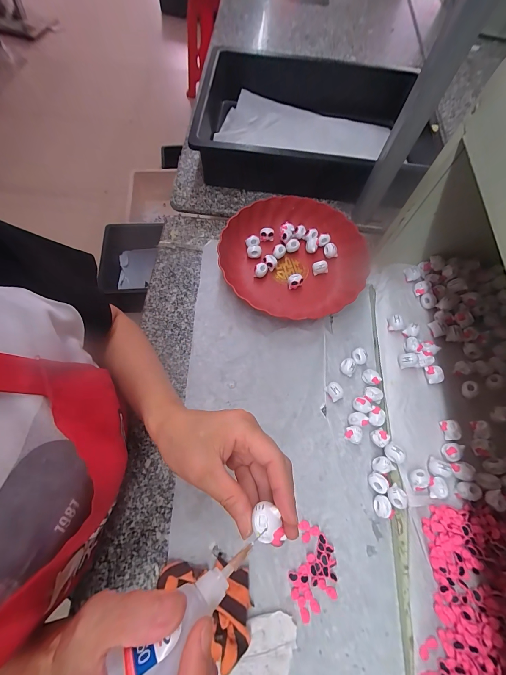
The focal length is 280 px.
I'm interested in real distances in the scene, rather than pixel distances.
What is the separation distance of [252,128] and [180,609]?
0.773 m

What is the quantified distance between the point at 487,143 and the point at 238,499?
1.294ft

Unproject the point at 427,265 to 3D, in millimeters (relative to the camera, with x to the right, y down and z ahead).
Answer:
(293, -120, 482)

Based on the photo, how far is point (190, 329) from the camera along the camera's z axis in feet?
1.459

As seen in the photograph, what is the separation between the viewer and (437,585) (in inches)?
12.42

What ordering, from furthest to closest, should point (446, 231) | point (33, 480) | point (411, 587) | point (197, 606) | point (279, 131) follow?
point (279, 131) → point (446, 231) → point (411, 587) → point (33, 480) → point (197, 606)

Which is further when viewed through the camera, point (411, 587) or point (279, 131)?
point (279, 131)

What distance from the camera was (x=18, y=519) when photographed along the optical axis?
0.170 m

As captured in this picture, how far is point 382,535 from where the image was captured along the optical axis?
0.348m

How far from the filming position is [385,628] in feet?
1.031

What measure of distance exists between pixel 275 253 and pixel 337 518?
1.362 ft

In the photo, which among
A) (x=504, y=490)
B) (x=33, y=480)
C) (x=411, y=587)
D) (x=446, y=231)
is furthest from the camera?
(x=446, y=231)

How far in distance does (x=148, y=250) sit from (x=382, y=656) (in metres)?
1.424

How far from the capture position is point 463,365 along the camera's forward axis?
0.421 metres

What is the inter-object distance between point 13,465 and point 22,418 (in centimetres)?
2.9

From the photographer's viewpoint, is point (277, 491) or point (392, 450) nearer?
point (277, 491)

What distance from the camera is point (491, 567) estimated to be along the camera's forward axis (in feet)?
1.070

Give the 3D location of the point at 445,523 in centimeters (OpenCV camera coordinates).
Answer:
(23.4, 22.8, 34.1)

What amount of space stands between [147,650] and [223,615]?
21.5 cm

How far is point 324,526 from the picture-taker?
351 mm

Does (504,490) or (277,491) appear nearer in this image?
(277,491)

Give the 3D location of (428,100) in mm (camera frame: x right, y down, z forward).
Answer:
(226, -308, 379)

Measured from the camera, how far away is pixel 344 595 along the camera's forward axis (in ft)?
1.058
